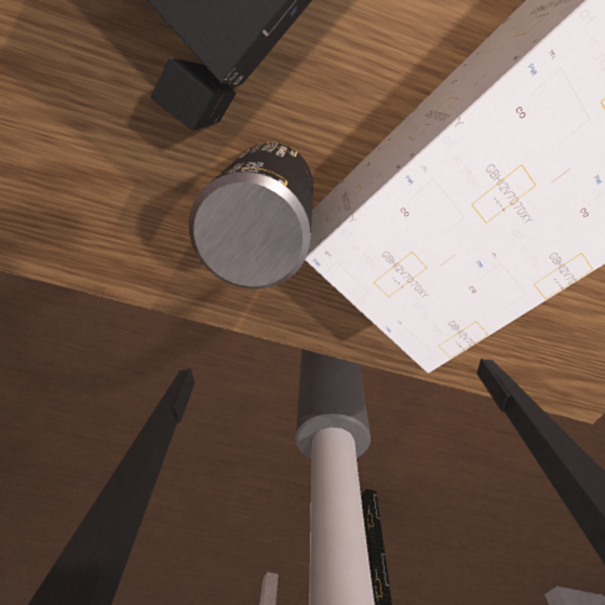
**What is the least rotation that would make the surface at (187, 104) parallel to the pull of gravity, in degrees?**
90

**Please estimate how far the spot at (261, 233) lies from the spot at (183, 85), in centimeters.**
9.9

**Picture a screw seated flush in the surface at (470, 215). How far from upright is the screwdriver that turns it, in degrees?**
0

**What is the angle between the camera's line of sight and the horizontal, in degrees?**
59

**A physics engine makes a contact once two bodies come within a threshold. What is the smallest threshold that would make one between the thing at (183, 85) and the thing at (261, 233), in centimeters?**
2.7

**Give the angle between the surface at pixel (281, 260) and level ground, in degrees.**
0

